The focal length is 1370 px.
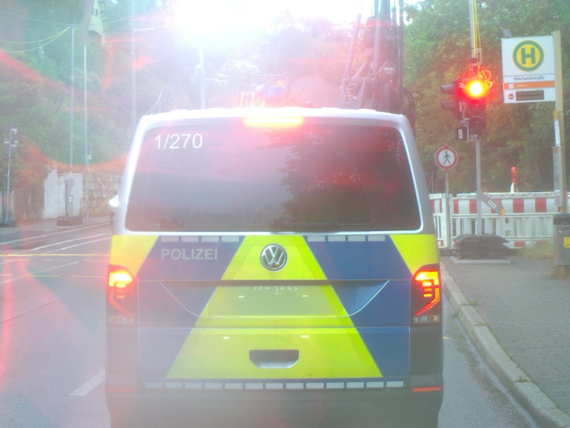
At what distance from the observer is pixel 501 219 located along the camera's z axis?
79.4ft

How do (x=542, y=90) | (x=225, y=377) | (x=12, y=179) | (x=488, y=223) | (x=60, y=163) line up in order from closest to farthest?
1. (x=225, y=377)
2. (x=542, y=90)
3. (x=488, y=223)
4. (x=12, y=179)
5. (x=60, y=163)

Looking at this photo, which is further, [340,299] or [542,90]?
[542,90]

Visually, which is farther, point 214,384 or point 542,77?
point 542,77

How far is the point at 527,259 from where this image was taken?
2329 cm

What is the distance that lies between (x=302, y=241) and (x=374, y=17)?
51.3m

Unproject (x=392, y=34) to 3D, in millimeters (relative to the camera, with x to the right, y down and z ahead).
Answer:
(4458, -7420, 56883)

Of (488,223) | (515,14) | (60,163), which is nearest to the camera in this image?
(488,223)

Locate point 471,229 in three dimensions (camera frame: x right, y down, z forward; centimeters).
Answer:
(359, 28, 2634)

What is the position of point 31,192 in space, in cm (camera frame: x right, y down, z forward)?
(-799, -67, 4311)

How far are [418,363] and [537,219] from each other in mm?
17407

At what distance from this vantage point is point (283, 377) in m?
6.97

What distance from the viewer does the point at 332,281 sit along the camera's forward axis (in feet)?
23.0

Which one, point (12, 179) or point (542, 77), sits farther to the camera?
point (12, 179)

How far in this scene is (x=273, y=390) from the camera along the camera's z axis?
23.0ft

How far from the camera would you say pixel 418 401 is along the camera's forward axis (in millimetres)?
7001

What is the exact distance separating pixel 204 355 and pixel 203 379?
12 cm

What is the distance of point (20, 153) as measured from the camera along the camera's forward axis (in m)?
42.9

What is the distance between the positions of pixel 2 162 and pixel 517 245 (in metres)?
22.5

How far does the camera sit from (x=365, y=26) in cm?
5755

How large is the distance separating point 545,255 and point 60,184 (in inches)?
1053

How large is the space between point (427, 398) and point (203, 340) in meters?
1.18

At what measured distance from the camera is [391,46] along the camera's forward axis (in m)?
57.8
